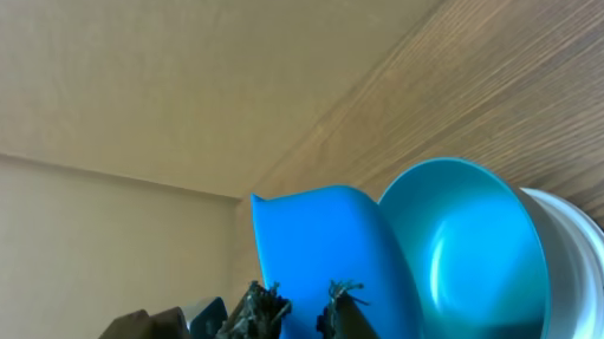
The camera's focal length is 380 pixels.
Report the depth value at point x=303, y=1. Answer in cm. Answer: 46.1
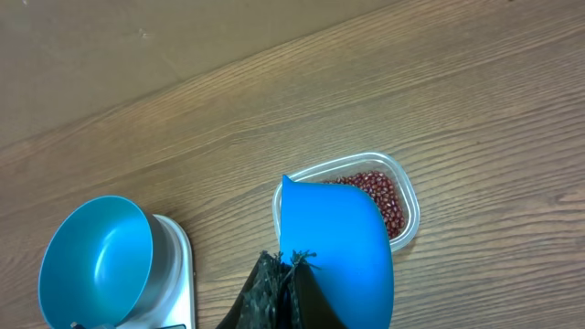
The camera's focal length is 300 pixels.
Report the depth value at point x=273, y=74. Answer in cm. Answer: 52.2
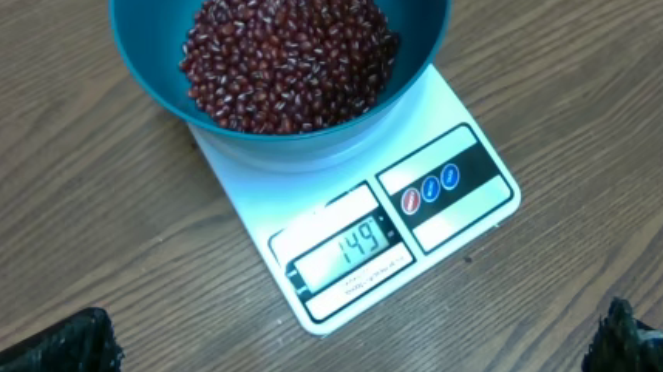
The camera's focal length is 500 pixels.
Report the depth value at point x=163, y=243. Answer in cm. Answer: 31.3
